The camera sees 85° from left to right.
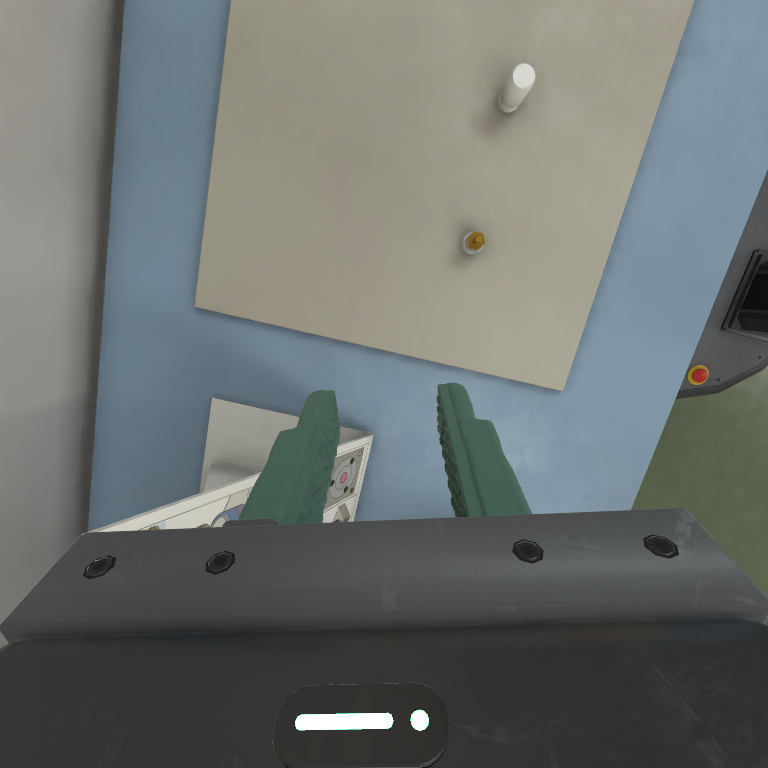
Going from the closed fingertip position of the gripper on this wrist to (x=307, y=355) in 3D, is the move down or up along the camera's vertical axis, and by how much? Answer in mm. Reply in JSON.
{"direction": "up", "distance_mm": 42}

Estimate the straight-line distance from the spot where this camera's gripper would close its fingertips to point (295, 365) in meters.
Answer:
0.330

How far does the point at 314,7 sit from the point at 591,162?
30.3 cm

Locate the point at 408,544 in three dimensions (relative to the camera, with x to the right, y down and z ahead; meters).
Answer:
(0.004, 0.027, 0.070)

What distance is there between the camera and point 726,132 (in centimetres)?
41.1

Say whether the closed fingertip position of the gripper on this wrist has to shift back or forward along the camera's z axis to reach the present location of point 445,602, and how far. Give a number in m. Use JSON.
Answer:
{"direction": "back", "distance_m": 0.104}

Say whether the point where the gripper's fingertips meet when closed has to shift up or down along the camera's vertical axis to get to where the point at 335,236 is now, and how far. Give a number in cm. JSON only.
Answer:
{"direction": "up", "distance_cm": 16.4}

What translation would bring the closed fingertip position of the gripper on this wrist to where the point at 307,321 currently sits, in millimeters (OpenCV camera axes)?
(-85, -78, 293)

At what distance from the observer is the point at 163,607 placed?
0.062 meters

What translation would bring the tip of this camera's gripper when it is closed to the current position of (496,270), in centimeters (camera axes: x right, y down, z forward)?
(11.7, -12.9, 27.5)

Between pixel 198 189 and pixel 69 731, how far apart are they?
0.486 m

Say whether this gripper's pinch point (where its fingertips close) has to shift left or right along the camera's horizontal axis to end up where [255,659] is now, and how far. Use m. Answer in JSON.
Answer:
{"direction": "left", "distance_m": 0.018}

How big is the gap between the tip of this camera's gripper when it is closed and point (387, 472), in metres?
0.353

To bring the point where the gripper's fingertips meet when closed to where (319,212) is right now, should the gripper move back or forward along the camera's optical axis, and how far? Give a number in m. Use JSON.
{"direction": "forward", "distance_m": 0.267}

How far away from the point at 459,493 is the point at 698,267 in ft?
1.584

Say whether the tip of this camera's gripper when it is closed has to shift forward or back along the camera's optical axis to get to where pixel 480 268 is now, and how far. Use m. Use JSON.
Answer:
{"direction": "forward", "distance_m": 0.275}

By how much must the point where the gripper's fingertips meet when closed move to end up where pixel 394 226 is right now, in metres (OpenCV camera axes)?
(0.009, -0.173, 0.268)

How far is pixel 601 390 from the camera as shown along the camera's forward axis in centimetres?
47.3

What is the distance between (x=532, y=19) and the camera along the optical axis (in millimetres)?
388

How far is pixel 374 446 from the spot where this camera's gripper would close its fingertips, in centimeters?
33.8
